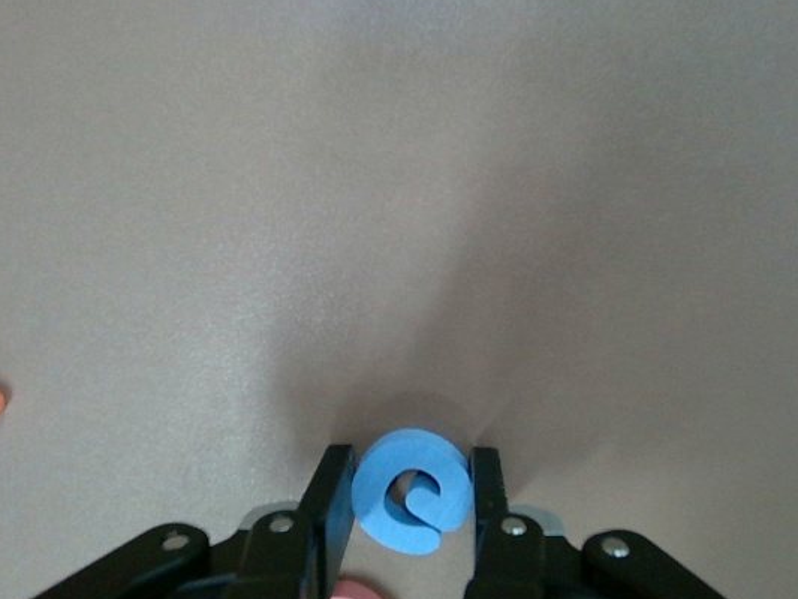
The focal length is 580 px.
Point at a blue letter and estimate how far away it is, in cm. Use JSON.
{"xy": [412, 491], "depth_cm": 14.9}
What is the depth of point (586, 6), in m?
0.14
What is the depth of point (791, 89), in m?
0.14
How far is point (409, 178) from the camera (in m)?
0.15
